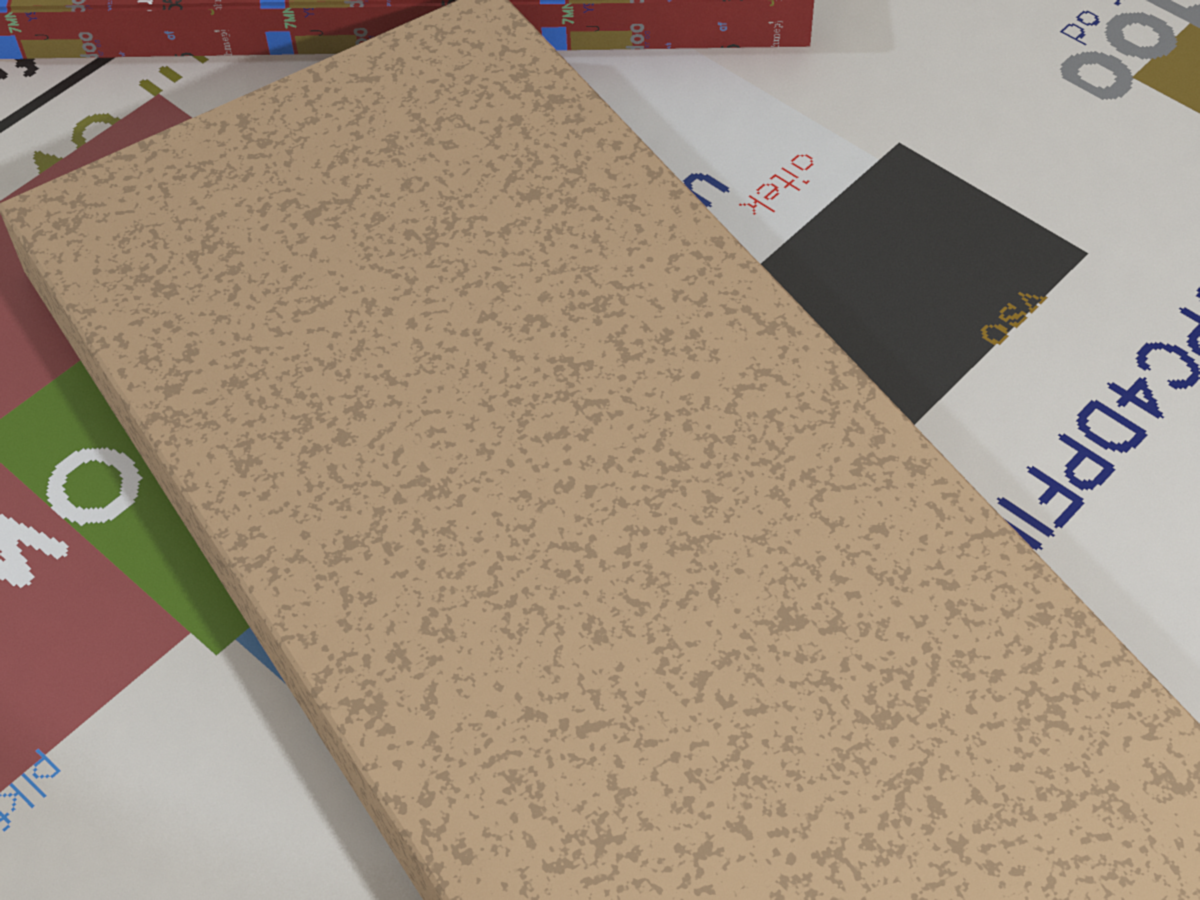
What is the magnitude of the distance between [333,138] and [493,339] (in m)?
0.065

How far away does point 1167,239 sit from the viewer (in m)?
0.399

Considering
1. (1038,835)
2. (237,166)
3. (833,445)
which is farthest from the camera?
(237,166)

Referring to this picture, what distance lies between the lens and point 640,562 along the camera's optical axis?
0.328 metres

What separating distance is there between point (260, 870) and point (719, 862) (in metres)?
0.081

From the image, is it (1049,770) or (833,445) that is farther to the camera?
(833,445)

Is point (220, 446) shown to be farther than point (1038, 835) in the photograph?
Yes

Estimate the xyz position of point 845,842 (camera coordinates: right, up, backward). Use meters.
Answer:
(0.039, -0.062, -0.297)

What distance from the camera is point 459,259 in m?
0.371

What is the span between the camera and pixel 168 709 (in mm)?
338

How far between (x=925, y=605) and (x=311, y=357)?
124 mm

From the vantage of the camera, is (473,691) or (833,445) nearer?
(473,691)

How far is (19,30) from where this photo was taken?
0.434 metres

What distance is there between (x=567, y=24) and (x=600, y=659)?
176mm

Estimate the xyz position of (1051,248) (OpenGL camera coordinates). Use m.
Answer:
(0.096, 0.043, -0.399)

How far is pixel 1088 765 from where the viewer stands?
0.303m

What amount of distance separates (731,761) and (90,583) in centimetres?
13.0

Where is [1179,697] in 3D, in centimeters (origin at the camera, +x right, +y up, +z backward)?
(10.3, -4.4, -33.5)

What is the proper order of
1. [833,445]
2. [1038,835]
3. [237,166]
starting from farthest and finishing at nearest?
[237,166], [833,445], [1038,835]

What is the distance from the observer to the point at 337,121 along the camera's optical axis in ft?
1.296

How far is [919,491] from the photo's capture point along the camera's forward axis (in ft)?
1.102

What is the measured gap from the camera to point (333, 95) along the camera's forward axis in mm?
400

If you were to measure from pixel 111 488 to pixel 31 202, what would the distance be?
0.208 ft
